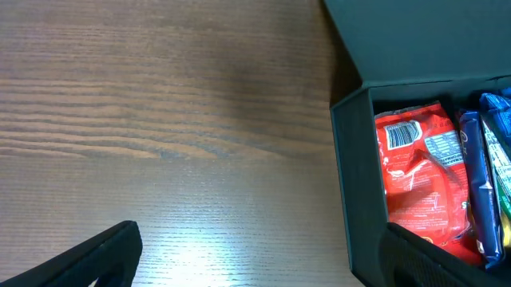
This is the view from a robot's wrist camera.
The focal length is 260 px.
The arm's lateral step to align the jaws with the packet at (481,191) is 19.3 cm right.
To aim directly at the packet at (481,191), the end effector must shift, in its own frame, down.
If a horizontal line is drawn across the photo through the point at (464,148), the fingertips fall below it.
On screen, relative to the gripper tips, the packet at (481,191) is higher.
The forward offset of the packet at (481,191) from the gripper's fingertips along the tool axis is 11.0 cm.
